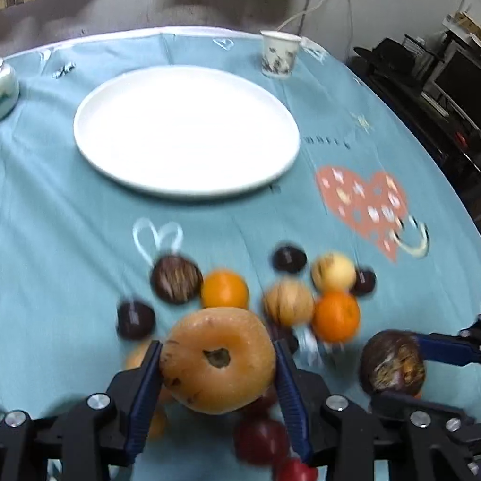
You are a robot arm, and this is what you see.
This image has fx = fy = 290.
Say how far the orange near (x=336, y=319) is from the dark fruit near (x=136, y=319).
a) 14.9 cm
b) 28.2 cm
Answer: a) 14.9 cm
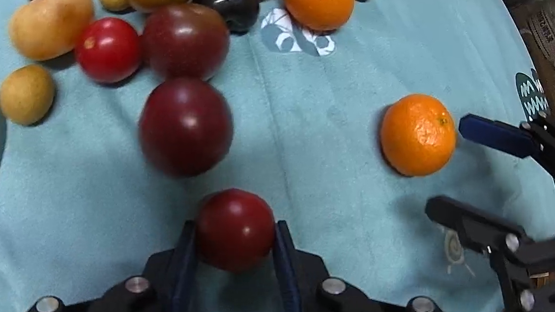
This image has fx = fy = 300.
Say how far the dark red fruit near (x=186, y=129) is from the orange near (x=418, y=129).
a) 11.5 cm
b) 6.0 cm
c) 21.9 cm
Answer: a) 11.5 cm
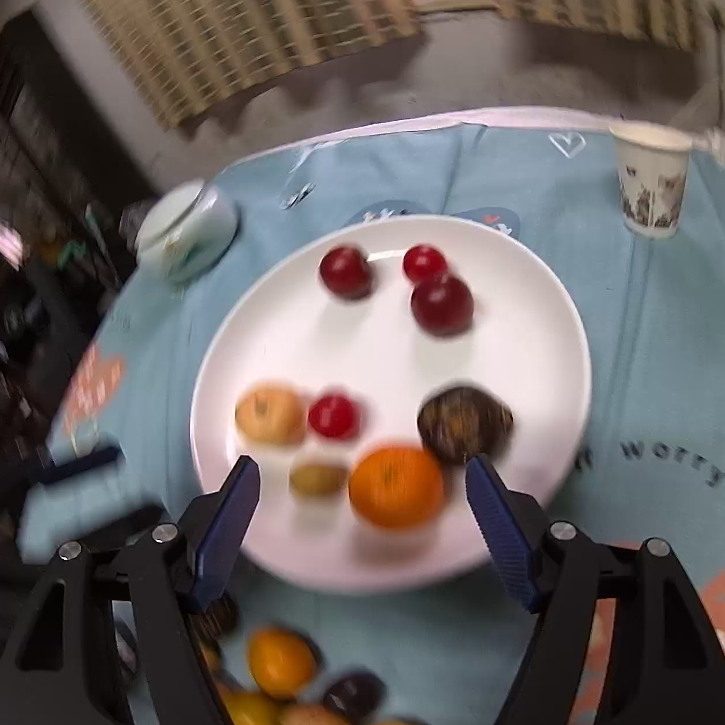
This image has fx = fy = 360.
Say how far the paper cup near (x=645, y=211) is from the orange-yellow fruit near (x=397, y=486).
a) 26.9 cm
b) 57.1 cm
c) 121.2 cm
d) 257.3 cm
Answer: a) 26.9 cm
